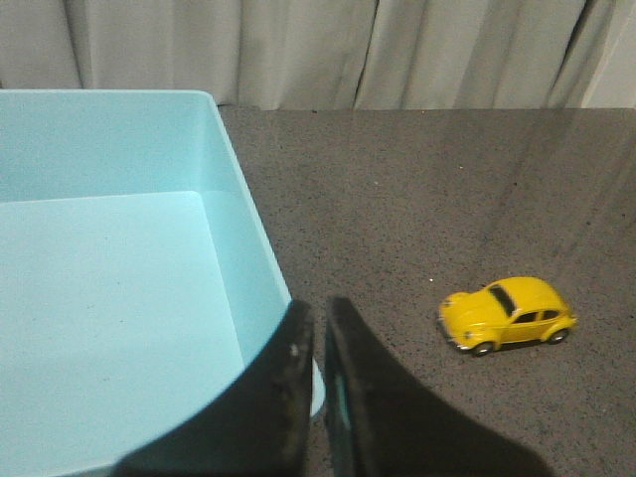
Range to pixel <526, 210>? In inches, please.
22
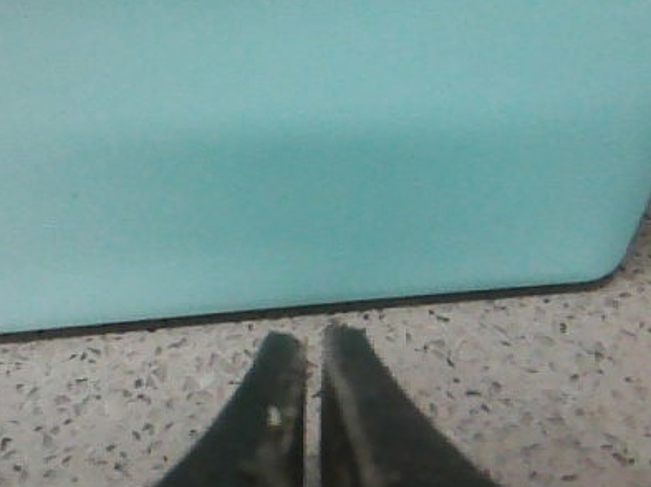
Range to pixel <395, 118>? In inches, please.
6
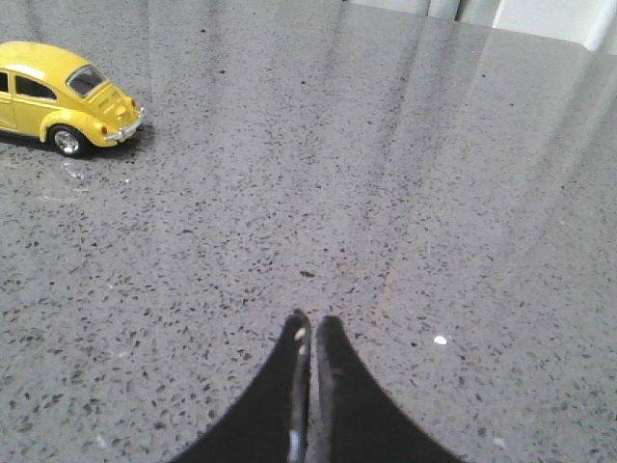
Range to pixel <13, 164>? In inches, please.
9
